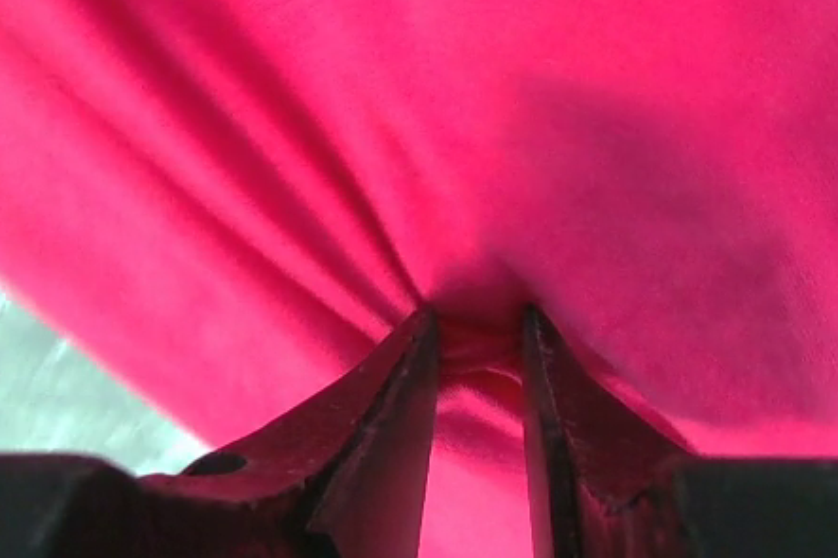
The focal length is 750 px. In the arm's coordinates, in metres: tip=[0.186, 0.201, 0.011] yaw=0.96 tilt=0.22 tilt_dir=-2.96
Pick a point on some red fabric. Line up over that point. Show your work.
Red fabric: pixel (714, 70)
Spot straight below the gripper: (478, 328)
Offset right in the picture ~ 0.036 m
Offset up in the picture ~ 0.060 m
Picture right, in the arm's axes = (cos(yaw), sin(yaw)) = (cos(0.96), sin(0.96)) = (0.574, 0.819)
Picture up, in the arm's axes = (-sin(yaw), cos(yaw)) = (-0.819, 0.574)
Move = offset right * picture right + offset up * picture up = 0.036 * (0.574, 0.819) + 0.060 * (-0.819, 0.574) = (-0.028, 0.064) m
New position = tip + move = (0.186, 0.201) + (-0.028, 0.064) = (0.158, 0.265) m
Distance to move = sqrt((-0.028)**2 + 0.064**2) = 0.070 m
Already lined up (within 0.02 m)? 0.070 >= 0.02, so no
